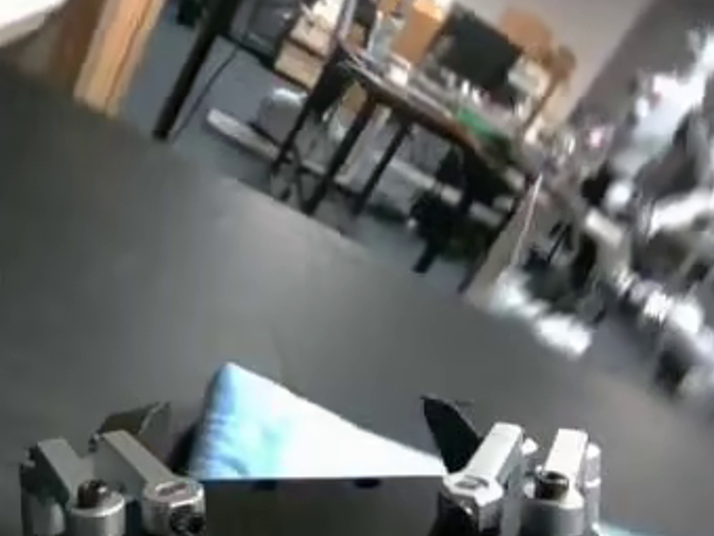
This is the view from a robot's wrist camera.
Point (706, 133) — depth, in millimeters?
2733
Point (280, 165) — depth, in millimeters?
3585
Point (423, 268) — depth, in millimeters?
2668
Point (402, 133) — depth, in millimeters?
3613
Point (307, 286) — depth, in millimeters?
512
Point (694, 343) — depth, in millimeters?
1769
